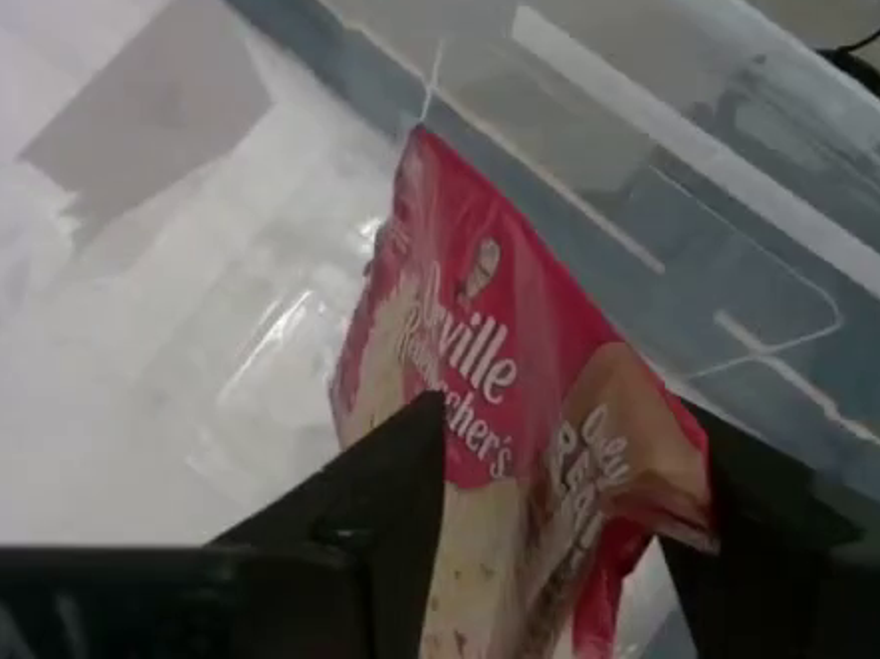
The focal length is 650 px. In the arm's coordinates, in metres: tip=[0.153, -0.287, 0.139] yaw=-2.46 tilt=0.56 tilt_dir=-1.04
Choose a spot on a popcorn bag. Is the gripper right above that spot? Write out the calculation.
Popcorn bag: pixel (578, 446)
Where the gripper would land: (538, 413)
Offset right in the picture ~ 0.001 m
Offset up in the picture ~ -0.005 m
Picture right, in the arm's axes = (cos(yaw), sin(yaw)) = (cos(-2.46), sin(-2.46)) = (-0.777, -0.630)
Picture up, in the arm's axes = (-sin(yaw), cos(yaw)) = (0.630, -0.777)
Move = offset right * picture right + offset up * picture up = 0.001 * (-0.777, -0.630) + (-0.005) * (0.630, -0.777) = (-0.004, 0.003) m
Target = tip + move = (0.153, -0.287) + (-0.004, 0.003) = (0.149, -0.284) m
Distance to move = sqrt((-0.004)**2 + 0.003**2) = 0.005 m
Lined up (within 0.02 m)? 0.005 < 0.02, so yes
